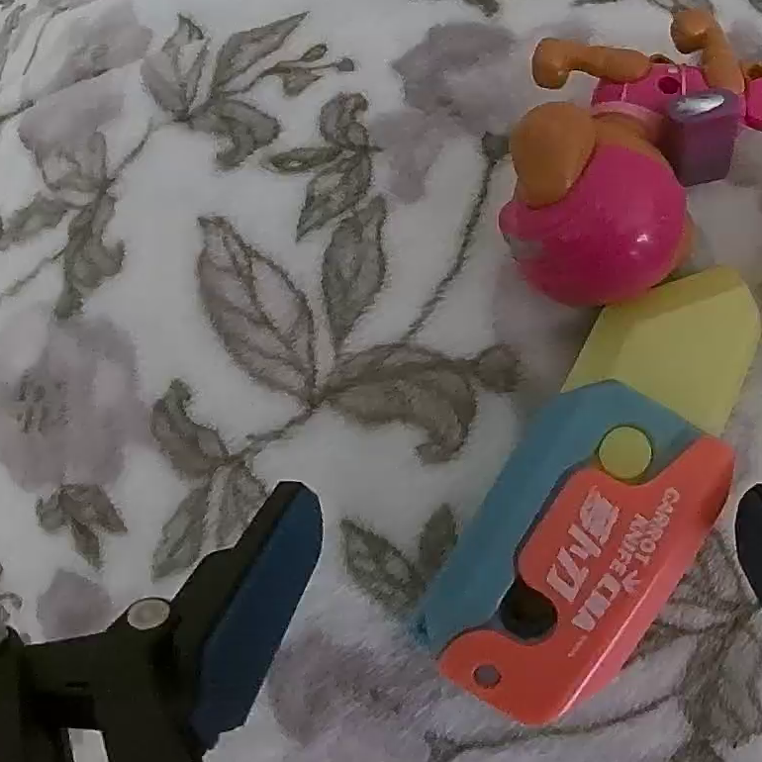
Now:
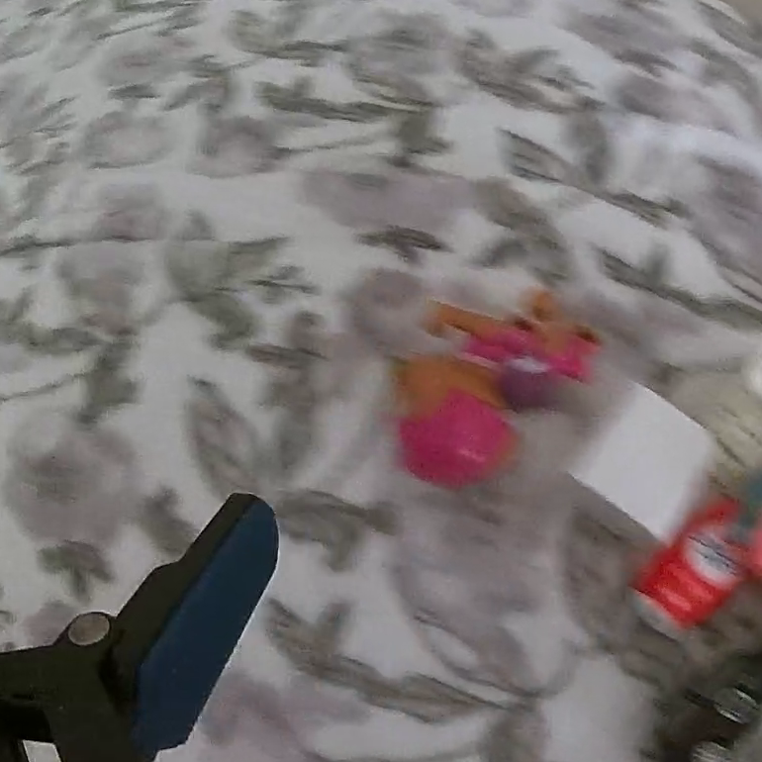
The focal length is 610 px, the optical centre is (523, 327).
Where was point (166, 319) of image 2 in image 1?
[154, 150]
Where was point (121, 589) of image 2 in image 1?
[139, 542]
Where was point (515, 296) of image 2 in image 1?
[641, 37]
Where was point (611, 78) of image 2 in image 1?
out of view
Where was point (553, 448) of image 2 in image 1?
[732, 237]
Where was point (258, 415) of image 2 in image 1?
[294, 249]
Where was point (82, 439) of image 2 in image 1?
[65, 340]
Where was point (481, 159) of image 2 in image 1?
out of view
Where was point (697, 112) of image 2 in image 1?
out of view
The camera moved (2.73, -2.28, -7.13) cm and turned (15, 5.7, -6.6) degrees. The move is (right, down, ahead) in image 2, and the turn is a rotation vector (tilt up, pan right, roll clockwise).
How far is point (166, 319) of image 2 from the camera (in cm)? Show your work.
Match in image 1: (154, 150)
Lens distortion: too large to triangulate
Estimated depth ≈ 22.6 cm
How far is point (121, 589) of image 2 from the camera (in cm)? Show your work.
Match in image 1: (139, 542)
Lens distortion: too large to triangulate
Estimated depth ≈ 17.4 cm
